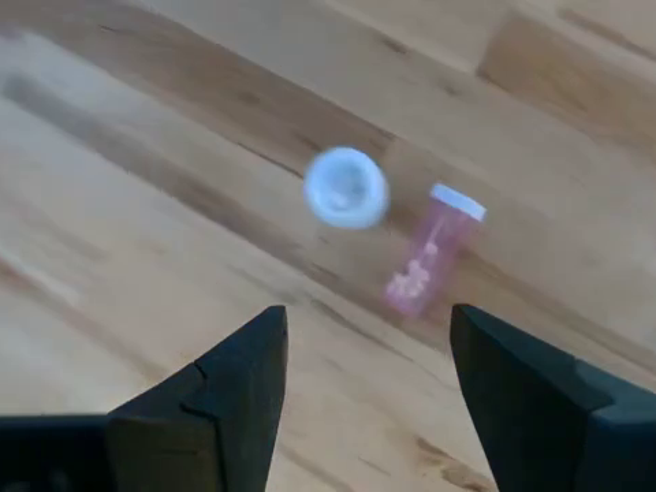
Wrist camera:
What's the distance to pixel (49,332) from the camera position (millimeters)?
Approx. 268 millimeters.
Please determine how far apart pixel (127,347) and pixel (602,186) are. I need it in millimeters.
Approx. 272 millimeters.
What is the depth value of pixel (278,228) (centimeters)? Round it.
Approx. 24 centimeters.
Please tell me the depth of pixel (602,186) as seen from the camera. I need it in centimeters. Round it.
Approx. 22 centimeters.
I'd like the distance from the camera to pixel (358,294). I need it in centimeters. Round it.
Approx. 24 centimeters.
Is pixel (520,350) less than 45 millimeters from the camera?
No.
